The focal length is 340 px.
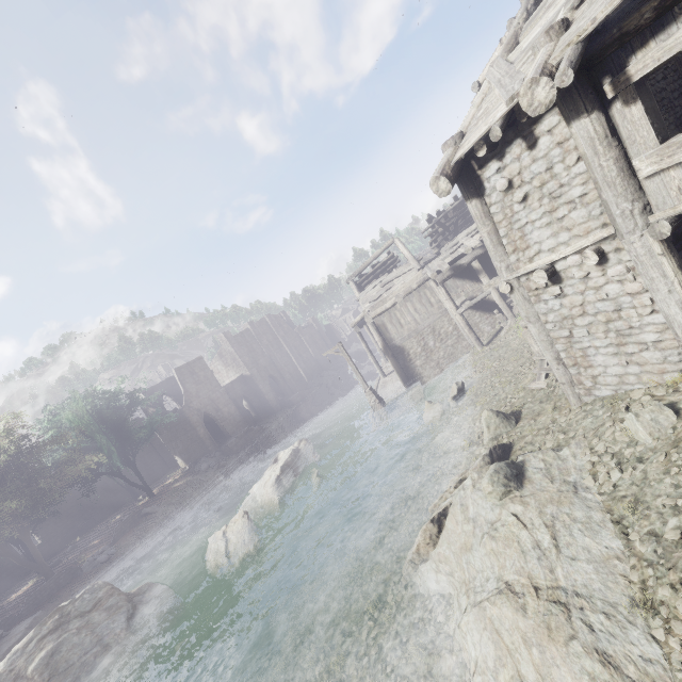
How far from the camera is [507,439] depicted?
9789mm

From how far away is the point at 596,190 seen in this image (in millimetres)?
5891

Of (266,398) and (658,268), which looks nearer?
(658,268)

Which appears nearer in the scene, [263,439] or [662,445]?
[662,445]

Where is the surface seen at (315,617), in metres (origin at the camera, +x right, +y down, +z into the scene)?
(-0.70, 7.68, 9.47)

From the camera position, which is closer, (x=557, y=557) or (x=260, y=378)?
(x=557, y=557)

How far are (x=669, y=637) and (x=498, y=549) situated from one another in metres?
2.46

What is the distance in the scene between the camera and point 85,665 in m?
11.5

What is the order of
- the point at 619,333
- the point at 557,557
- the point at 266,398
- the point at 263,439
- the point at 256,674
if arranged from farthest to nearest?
the point at 266,398 > the point at 263,439 > the point at 256,674 > the point at 619,333 > the point at 557,557

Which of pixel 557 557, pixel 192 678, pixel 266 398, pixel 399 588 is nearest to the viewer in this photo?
pixel 557 557

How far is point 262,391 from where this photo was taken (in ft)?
148

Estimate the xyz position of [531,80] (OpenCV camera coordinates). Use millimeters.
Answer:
(2863, -3922, 5133)

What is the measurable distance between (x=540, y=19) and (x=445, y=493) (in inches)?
429

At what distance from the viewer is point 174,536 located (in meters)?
23.2

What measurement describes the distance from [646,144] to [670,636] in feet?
21.2

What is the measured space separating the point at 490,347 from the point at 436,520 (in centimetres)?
1381

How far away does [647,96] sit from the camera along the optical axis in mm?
5059

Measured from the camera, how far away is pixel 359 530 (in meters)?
11.9

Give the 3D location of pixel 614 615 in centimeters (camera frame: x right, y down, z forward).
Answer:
(343, 344, 428)

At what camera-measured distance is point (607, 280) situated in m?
6.42

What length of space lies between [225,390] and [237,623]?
31.1 metres

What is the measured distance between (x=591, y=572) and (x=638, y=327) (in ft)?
14.3

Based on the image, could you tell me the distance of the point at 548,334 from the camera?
805 cm
